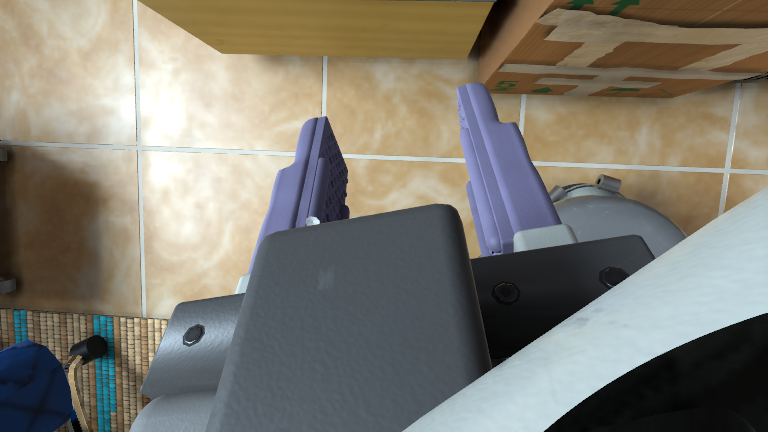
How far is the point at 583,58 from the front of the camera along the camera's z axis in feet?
1.790

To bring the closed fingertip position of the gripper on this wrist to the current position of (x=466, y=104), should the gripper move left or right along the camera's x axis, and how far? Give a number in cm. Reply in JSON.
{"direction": "right", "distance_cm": 2.2}

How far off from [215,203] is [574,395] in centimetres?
93.8

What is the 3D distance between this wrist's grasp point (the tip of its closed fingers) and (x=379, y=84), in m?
0.707

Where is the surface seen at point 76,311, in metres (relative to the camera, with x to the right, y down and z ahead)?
(-0.730, 0.227, 0.923)

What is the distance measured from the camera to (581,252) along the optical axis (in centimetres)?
7.0

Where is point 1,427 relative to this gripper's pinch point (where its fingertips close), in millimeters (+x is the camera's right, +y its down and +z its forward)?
(-430, 268, 277)

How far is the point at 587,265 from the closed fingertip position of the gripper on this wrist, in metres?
0.101

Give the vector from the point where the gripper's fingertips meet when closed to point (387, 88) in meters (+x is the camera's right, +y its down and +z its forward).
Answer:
(0.002, -0.235, 0.664)

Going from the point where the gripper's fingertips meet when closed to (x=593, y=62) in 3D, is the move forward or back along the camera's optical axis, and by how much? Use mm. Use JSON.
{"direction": "forward", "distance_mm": 411}

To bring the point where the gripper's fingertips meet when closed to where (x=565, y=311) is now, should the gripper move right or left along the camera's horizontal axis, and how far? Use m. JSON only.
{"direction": "right", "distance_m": 0.024}

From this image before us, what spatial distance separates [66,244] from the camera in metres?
0.906

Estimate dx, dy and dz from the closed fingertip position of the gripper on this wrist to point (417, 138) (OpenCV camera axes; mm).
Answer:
(66, -131, 671)

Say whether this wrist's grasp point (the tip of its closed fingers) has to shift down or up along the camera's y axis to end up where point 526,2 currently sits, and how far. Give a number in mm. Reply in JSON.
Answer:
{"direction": "up", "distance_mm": 224}

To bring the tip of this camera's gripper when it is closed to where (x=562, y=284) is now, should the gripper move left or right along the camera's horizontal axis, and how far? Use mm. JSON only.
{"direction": "right", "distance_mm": 25}

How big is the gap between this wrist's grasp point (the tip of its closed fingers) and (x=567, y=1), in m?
0.329

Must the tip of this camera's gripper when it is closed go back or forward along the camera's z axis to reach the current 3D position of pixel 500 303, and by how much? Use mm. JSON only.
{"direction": "back", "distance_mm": 88}

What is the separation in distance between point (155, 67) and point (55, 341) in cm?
69.0

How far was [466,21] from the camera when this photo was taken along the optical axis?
55.7 cm

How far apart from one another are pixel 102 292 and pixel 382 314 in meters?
1.104
